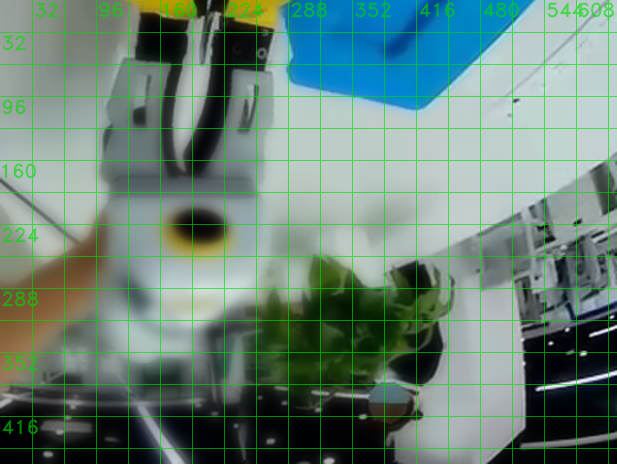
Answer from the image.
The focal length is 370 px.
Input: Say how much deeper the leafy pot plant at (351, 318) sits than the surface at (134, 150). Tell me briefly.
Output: My estimate is 47.3cm.
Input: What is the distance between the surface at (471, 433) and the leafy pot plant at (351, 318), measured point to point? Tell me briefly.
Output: Looks like 294.7cm.
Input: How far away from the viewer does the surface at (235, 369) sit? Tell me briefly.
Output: I'd estimate 196.8cm.
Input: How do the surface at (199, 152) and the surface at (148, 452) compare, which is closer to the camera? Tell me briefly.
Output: The surface at (199, 152) is closer to the camera.
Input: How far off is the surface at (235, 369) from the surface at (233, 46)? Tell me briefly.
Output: 204.9cm
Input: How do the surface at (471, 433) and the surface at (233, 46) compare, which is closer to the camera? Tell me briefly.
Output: Closer: the surface at (233, 46)
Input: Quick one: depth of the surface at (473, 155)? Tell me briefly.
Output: The surface at (473, 155) sits about 50.1cm away.
